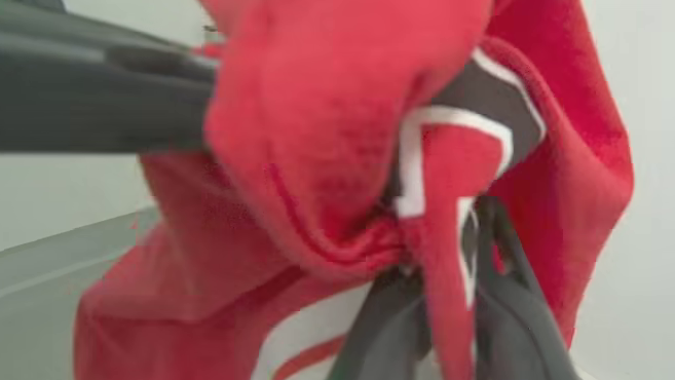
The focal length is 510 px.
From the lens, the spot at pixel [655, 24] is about 45.5 centimeters away.
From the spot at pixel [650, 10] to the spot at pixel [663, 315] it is 35.6 centimeters.
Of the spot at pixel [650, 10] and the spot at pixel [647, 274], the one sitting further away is the spot at pixel [647, 274].
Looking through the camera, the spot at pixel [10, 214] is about 63.3 centimeters away.
